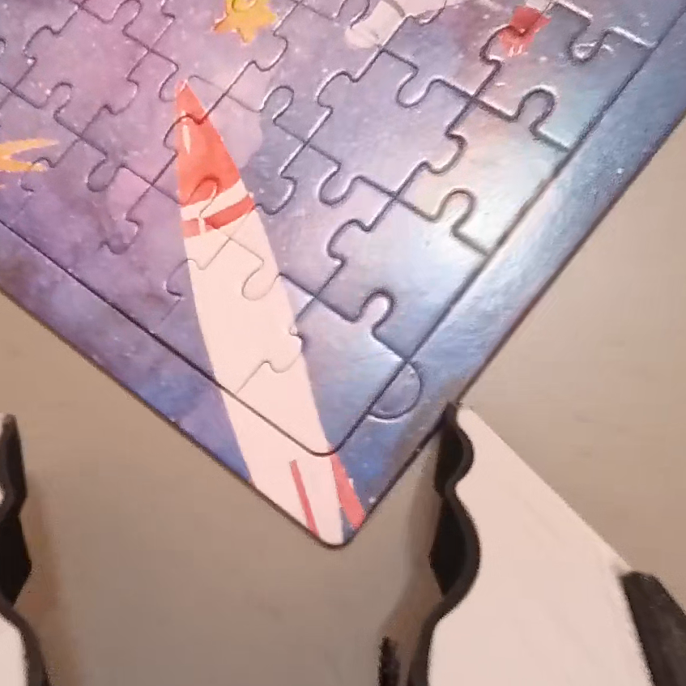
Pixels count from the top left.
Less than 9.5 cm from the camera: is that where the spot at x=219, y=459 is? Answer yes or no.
no
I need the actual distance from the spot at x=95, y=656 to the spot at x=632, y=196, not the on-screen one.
16.6 cm
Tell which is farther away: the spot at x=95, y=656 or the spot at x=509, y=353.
The more distant is the spot at x=509, y=353.
